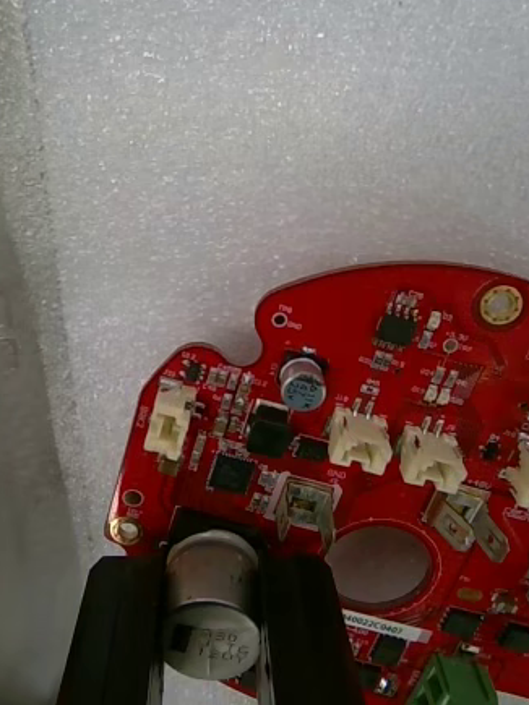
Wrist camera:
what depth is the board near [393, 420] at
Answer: Looks like 10.1 cm.
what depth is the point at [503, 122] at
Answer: Looks like 9.5 cm.
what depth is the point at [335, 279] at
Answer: Looks like 9.2 cm.
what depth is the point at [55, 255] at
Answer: Looks like 10.3 cm.
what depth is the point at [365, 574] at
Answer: Looks like 11.8 cm.
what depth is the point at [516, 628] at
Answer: Looks like 12.2 cm.
